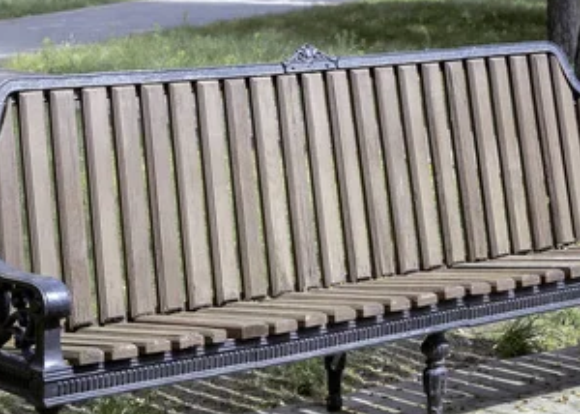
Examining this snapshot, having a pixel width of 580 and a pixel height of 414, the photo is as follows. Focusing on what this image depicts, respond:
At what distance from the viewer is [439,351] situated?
238 inches

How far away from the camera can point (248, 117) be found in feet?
20.4

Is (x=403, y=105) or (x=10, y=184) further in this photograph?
(x=403, y=105)

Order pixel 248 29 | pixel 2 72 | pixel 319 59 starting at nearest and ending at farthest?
pixel 319 59, pixel 2 72, pixel 248 29

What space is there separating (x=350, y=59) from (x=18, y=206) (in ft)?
4.80

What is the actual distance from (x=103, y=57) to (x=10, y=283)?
13.3 meters

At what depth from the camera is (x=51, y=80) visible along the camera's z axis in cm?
566

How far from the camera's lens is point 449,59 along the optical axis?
6894mm

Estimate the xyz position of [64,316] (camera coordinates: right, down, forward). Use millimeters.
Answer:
(-613, 298, 5060)

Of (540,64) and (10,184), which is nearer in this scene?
(10,184)

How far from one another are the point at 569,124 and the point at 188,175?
6.47 feet

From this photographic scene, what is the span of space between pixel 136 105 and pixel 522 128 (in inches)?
73.8

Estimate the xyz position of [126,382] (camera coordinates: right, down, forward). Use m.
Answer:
(-0.46, 0.49, 5.19)

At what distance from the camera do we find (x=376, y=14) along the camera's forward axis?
2390 centimetres

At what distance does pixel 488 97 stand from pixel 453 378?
1077 mm

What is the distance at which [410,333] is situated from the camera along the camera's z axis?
19.3 feet

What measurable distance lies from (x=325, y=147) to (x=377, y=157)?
0.79 feet

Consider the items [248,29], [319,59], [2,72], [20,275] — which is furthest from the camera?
[248,29]

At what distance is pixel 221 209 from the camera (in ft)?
19.9

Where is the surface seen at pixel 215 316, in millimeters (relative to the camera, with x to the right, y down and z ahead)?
(-231, 340, 5756)

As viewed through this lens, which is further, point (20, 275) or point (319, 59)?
point (319, 59)

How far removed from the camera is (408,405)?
6591 millimetres

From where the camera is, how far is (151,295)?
19.3 feet
